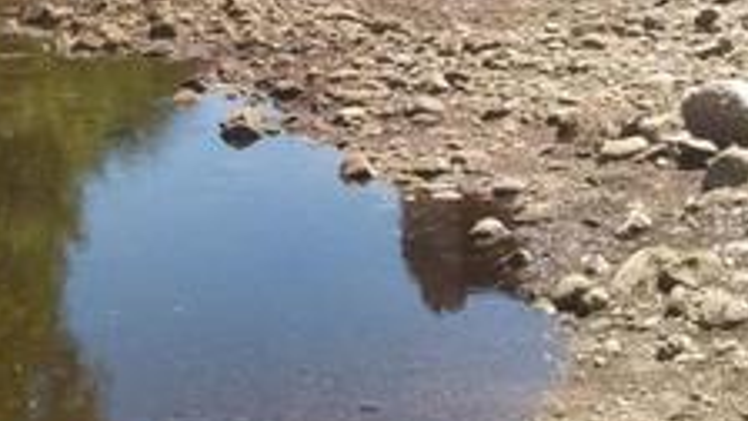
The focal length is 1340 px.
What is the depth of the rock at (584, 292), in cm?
660.5
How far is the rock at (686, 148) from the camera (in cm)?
819.5
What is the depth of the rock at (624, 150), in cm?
865.6
